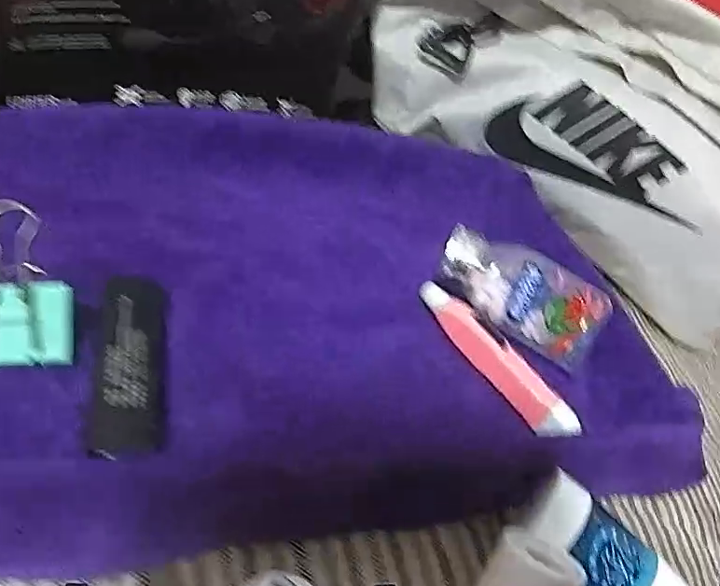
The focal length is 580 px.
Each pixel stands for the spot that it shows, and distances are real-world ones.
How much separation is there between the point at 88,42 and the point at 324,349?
22.4 cm

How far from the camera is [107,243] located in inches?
8.81

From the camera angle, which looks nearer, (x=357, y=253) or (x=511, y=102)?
(x=357, y=253)

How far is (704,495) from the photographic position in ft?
0.82

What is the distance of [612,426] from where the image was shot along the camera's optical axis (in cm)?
24.8

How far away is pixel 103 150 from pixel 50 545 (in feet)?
0.65

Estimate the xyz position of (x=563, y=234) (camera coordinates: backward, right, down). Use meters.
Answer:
(-0.312, 0.116, -0.038)

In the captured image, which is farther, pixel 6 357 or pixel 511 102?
pixel 511 102

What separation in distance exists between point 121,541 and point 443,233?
0.24 meters

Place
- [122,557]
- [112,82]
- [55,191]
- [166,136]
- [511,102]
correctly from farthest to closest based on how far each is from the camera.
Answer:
[511,102]
[112,82]
[166,136]
[55,191]
[122,557]

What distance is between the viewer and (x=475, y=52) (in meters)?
0.34

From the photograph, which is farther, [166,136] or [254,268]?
[166,136]

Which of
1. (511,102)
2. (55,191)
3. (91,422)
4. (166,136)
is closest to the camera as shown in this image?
(91,422)

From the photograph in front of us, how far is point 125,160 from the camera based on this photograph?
258mm

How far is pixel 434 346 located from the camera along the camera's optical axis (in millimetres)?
241

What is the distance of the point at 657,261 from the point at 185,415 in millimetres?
304

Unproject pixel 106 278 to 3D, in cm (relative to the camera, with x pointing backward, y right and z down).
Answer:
(-20.7, -9.6, -0.9)

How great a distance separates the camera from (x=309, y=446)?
0.18m

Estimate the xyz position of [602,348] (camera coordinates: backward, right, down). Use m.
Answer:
(-0.271, 0.123, 0.020)

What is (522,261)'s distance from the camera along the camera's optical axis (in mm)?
258

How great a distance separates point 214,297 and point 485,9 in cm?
26.9

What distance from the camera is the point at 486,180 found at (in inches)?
13.44

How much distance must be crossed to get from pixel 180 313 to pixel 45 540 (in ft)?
0.35
